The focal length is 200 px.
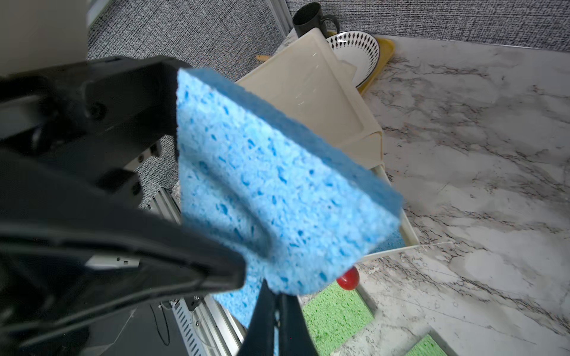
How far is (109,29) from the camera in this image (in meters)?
0.481

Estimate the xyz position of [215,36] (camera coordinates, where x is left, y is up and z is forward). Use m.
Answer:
(0.198, 0.405, 0.636)

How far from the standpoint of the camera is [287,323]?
0.217ft

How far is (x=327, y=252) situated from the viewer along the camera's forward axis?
66 millimetres

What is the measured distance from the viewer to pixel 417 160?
37.6 cm

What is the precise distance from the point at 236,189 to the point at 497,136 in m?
0.469

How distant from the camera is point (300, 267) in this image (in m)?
0.073

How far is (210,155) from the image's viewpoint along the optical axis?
76mm

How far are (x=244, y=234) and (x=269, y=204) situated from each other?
2.0 centimetres

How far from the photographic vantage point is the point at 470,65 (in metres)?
0.404

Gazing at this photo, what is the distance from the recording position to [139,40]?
1.719ft

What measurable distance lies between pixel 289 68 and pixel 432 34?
0.381 metres

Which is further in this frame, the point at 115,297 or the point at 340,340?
the point at 340,340

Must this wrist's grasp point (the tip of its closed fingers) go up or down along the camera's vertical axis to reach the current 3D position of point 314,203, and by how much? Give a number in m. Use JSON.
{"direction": "up", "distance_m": 0.042}

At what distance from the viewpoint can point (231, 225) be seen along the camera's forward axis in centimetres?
8.4

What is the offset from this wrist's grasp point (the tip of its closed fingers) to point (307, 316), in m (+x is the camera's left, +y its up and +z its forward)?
(-0.051, -0.182, 0.250)

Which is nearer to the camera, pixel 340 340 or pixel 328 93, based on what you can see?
pixel 328 93

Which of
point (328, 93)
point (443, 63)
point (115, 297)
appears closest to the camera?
point (115, 297)

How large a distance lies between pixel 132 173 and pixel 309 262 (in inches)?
4.19

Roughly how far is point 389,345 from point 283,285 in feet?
1.113

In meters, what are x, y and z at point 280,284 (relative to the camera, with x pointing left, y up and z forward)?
(-0.001, -0.042, 0.079)

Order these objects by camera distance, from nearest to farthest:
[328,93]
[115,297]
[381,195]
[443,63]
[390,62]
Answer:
[381,195], [115,297], [328,93], [443,63], [390,62]

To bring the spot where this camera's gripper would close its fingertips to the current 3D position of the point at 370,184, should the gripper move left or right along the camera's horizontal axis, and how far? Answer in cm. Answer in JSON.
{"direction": "right", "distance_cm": 2.8}

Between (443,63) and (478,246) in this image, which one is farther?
(443,63)

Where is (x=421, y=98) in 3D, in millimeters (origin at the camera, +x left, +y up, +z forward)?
(-303, 146, 420)

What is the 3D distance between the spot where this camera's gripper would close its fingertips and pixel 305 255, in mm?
35

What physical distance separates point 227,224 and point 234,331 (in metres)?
0.437
